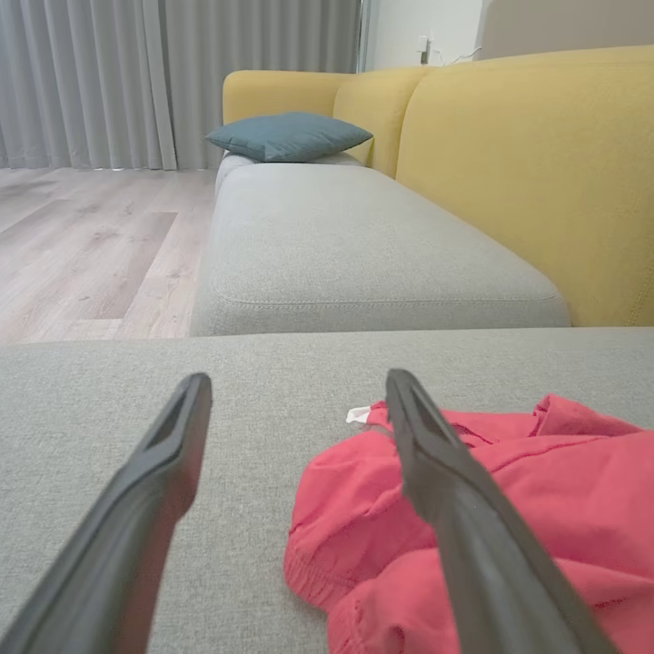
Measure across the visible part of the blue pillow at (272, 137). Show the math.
Real size: about 66.0 cm
Edges: (205, 137), (371, 137)
Size in pixels = 371 - 205 = 166 px
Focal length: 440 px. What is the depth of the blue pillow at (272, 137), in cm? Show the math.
Distance = focal length * real size / size in pixels = 440 * 66.0 / 166 = 174.9 cm
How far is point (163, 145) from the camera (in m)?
3.400
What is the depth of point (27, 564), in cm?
21.7
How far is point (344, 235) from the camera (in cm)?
74.5
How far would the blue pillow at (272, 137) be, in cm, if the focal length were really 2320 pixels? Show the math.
Distance = focal length * real size / size in pixels = 2320 * 66.0 / 166 = 922.4 cm
